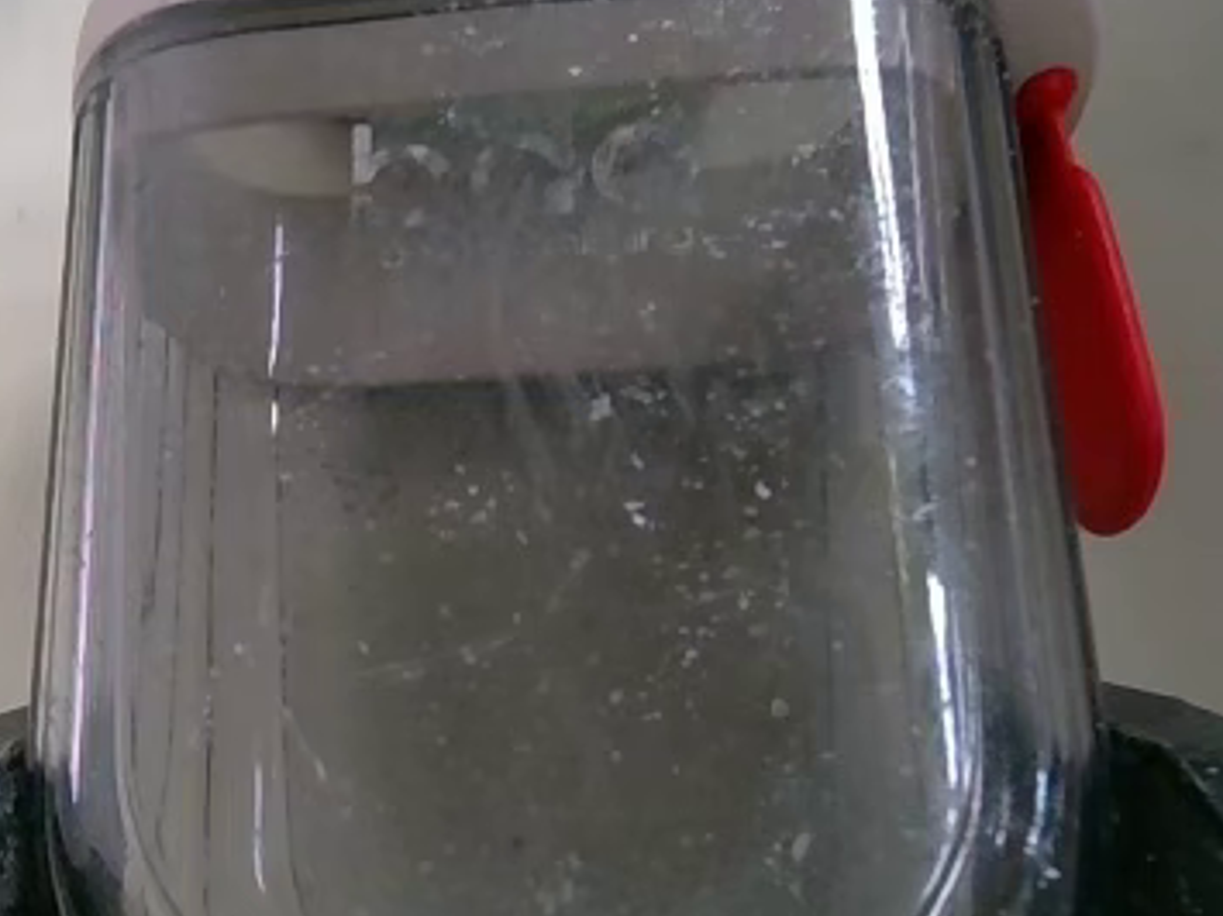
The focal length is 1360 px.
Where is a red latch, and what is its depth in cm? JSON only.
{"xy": [1090, 346], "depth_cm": 8.9}
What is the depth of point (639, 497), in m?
0.081
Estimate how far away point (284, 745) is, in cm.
8.0
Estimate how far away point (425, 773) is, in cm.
7.9
